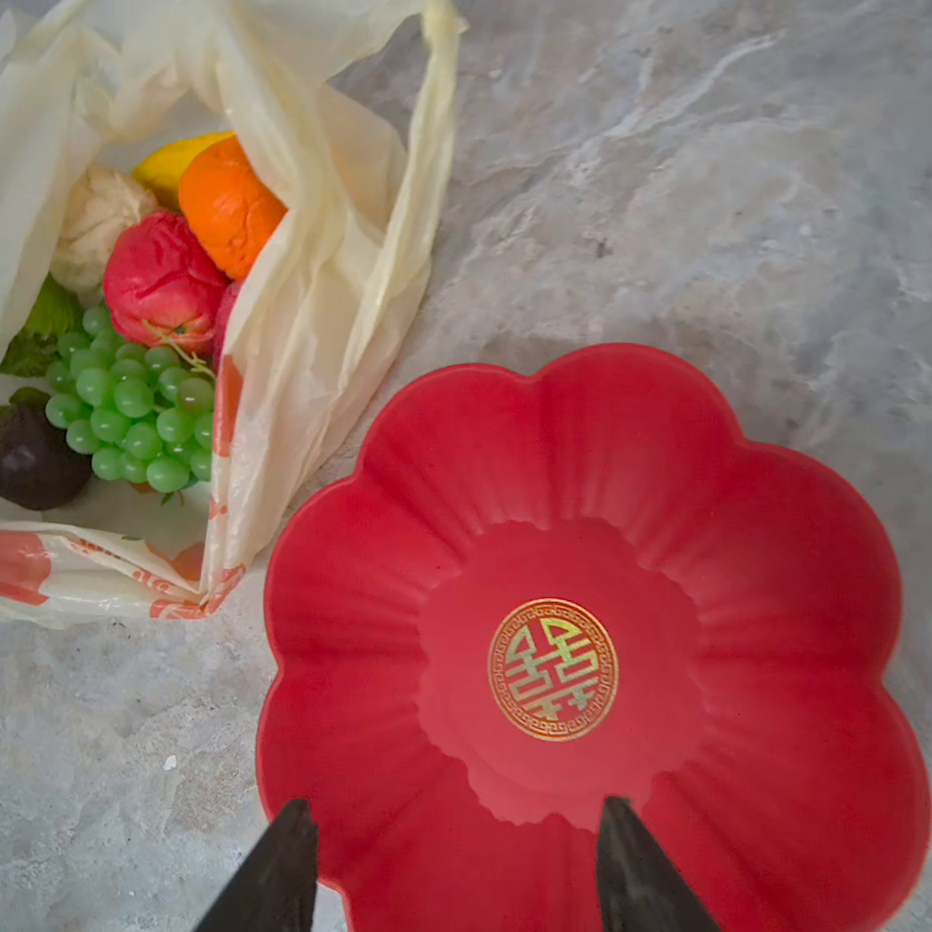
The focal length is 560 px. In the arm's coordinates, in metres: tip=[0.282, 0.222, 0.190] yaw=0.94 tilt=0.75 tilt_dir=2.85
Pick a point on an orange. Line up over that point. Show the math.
Orange: pixel (231, 209)
Where the gripper would land: (573, 712)
Error right in the picture ≈ -0.163 m
Error up in the picture ≈ 0.236 m
Picture right, in the arm's axes = (cos(yaw), sin(yaw)) = (cos(0.94), sin(0.94)) = (0.590, 0.808)
Picture up, in the arm's axes = (-sin(yaw), cos(yaw)) = (-0.808, 0.590)
Move = error right × picture right + error up × picture up = -0.163 × (0.590, 0.808) + 0.236 × (-0.808, 0.590) = (-0.287, 0.008) m
Goal = tip + move = (0.282, 0.222) + (-0.287, 0.008) = (-0.005, 0.230) m
Length of the move = √((-0.287)² + 0.008²) = 0.287 m
Lined up before moving (within 0.02 m)? 0.287 ≥ 0.02, so no
